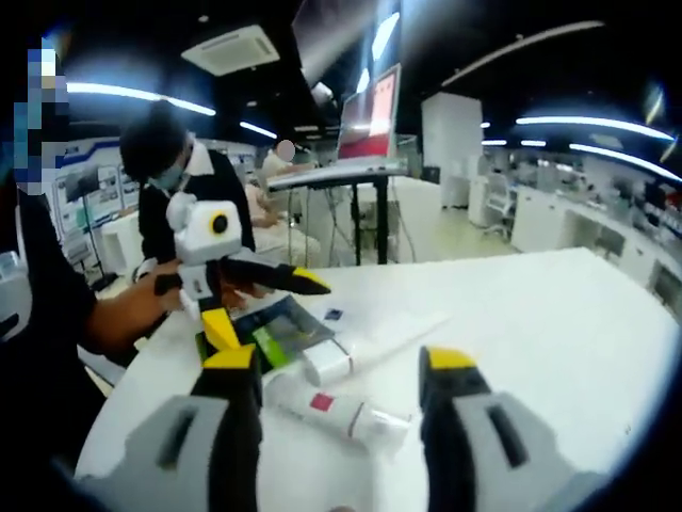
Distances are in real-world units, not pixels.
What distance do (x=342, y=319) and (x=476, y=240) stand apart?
300.3 centimetres

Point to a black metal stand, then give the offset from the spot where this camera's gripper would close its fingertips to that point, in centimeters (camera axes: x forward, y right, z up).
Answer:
[378,219], offset (56.7, 11.0, 16.0)

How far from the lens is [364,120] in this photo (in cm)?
52.4

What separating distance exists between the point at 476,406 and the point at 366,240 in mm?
2257

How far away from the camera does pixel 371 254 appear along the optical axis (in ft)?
7.015

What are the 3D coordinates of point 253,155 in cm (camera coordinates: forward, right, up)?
(539.4, -238.7, 266.5)

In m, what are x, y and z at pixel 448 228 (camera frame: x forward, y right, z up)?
(3.144, 1.655, 0.364)

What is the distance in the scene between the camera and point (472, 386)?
0.061 meters

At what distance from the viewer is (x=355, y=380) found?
0.653ft

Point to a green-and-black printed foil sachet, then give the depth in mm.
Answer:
(279, 329), 270 mm

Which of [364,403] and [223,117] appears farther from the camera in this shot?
[223,117]

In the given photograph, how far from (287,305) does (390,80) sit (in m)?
0.515

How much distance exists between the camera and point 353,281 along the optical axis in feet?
1.271

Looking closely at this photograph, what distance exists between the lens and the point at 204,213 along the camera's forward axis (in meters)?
0.210

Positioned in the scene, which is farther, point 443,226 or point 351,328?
point 443,226

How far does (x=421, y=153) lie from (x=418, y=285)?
5308mm

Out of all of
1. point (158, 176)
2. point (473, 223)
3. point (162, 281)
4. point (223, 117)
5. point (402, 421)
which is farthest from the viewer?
point (223, 117)

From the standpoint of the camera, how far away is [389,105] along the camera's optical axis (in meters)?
0.409

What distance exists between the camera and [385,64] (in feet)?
8.698
